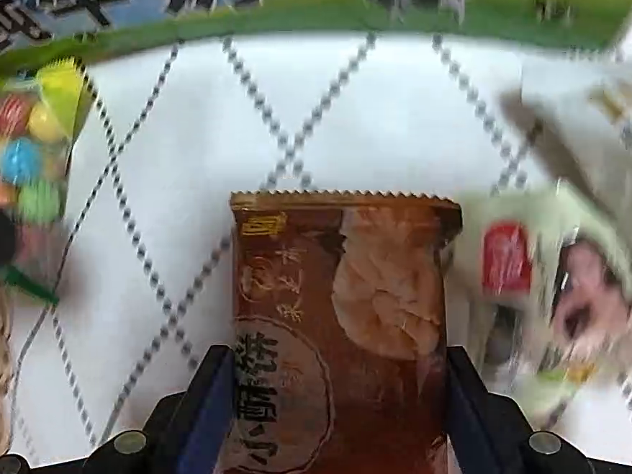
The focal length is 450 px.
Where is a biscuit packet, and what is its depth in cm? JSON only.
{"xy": [340, 310], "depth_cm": 10.0}
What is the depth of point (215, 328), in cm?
12.9
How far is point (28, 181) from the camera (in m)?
0.131
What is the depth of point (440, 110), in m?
0.118
